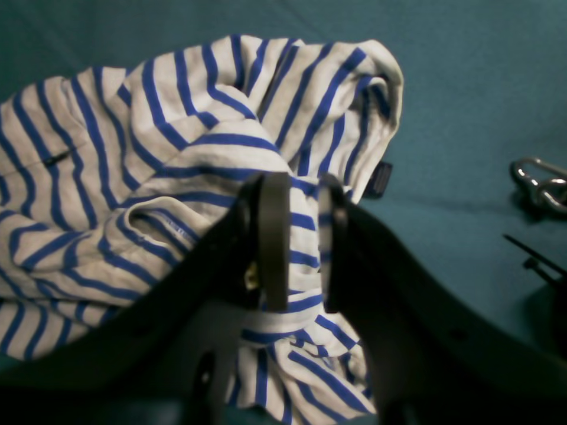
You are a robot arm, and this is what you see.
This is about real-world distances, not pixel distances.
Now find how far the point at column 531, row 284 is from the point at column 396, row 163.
Approx. 107 mm.
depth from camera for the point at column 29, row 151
Approx. 214 mm.
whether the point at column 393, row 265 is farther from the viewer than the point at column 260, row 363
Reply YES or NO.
NO.
